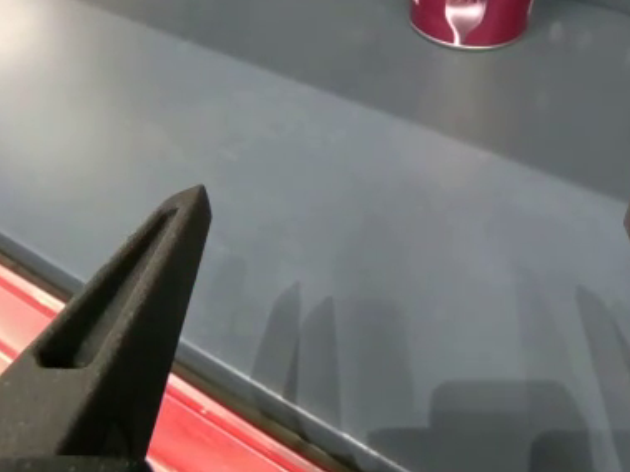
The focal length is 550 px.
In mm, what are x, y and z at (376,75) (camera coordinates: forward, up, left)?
(280, 84, -32)

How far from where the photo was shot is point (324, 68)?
0.284m

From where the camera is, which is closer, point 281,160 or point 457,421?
point 457,421

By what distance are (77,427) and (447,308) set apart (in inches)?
5.74

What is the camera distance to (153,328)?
97 mm

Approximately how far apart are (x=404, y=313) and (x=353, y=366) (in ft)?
0.091

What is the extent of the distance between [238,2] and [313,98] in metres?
0.100

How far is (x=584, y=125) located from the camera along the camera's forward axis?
9.85 inches

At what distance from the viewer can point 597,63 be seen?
0.279 metres

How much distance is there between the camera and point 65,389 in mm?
76

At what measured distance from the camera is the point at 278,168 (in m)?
0.241

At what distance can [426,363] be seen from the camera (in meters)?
0.183

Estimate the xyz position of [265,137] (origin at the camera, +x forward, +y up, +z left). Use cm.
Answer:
(25.2, 4.5, 2.2)

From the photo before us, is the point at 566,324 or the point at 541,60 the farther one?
the point at 541,60

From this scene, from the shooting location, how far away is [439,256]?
21.0cm

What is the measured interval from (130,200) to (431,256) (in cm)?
12.4

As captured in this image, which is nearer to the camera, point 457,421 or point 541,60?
point 457,421

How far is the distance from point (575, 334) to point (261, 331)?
11.1 centimetres

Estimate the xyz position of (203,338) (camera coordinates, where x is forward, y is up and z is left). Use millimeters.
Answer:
(193, -35, 37)

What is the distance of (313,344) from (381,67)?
0.163m

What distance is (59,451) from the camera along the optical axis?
0.225 feet
